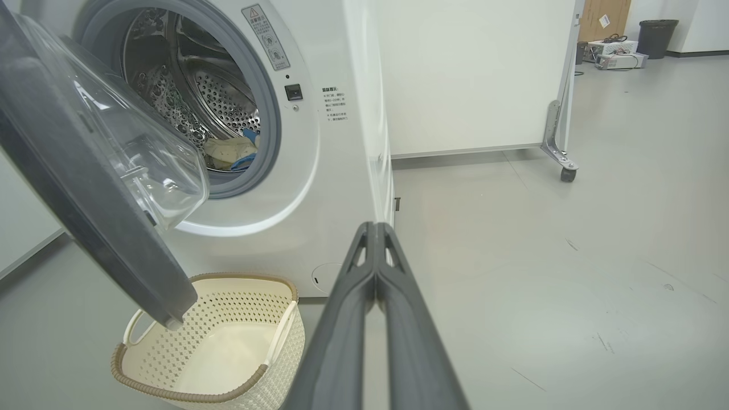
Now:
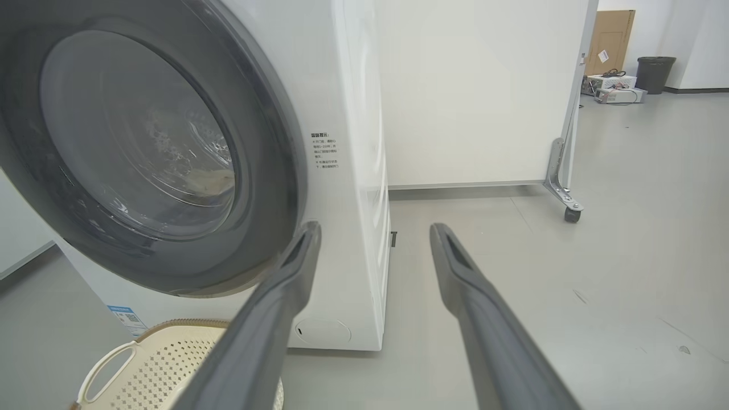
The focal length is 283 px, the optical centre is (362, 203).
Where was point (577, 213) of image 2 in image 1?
[573, 172]
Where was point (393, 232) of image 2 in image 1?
[396, 198]
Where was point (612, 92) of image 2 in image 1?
[613, 58]
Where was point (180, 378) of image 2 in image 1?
[209, 328]
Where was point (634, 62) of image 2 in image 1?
[636, 27]
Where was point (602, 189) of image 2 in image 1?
[598, 151]
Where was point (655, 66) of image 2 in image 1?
[657, 30]
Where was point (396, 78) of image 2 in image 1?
[395, 46]
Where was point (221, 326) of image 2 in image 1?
[245, 277]
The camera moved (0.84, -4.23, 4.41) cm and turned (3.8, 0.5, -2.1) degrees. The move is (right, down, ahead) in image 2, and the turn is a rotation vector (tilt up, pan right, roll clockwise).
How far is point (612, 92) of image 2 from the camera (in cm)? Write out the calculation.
Match in image 1: (613, 58)
Lens distortion: too large to triangulate
Depth ~ 191.8 cm
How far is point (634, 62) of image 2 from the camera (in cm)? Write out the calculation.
Match in image 1: (636, 27)
Lens distortion: too large to triangulate
Depth ~ 224.9 cm
